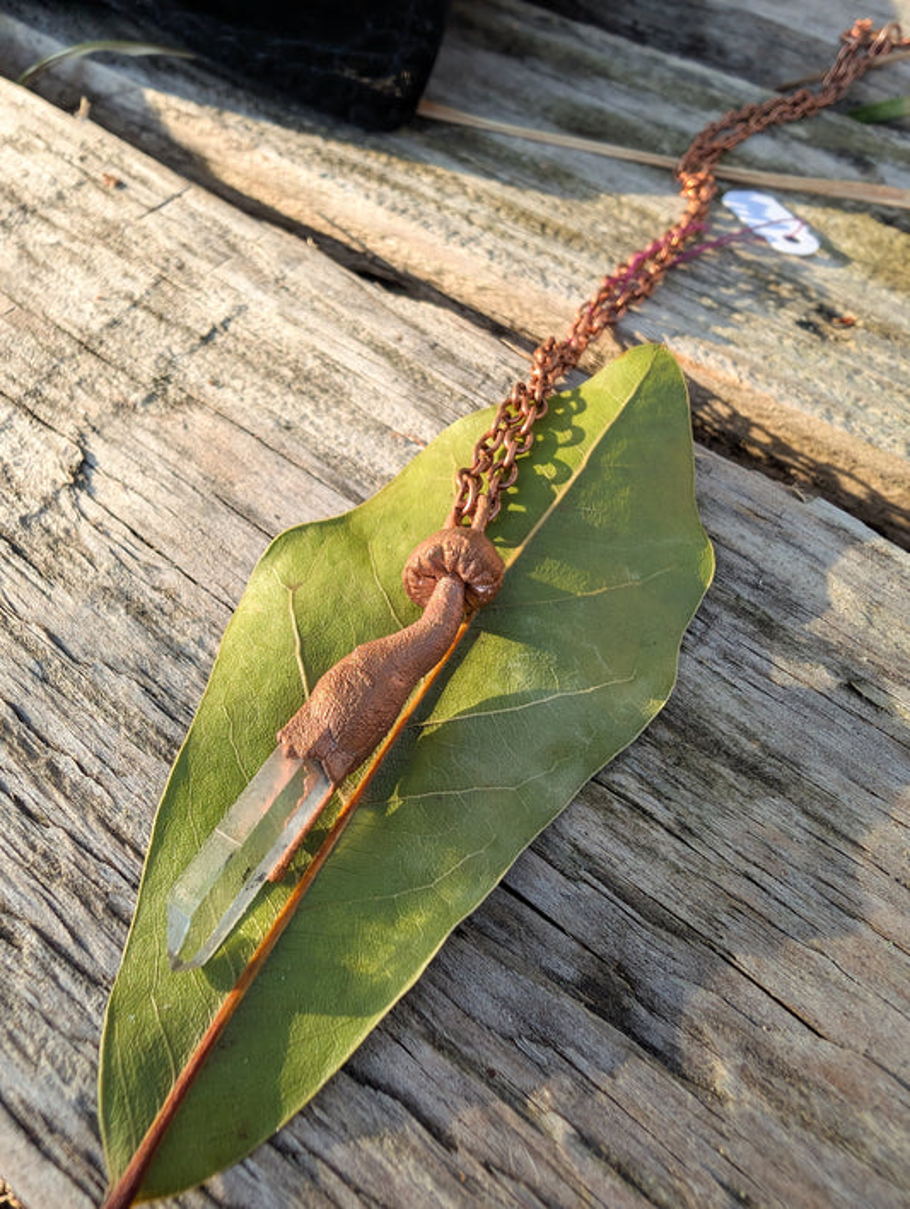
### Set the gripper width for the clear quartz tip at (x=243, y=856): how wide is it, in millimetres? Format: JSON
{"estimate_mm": 8}

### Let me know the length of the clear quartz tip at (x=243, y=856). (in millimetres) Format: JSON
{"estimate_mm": 26}

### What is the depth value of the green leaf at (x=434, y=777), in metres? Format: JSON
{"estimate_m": 0.141}

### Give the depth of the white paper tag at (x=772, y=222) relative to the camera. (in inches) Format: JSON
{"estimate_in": 8.3}

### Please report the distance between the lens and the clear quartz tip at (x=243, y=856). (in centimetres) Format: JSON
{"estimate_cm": 13.2}

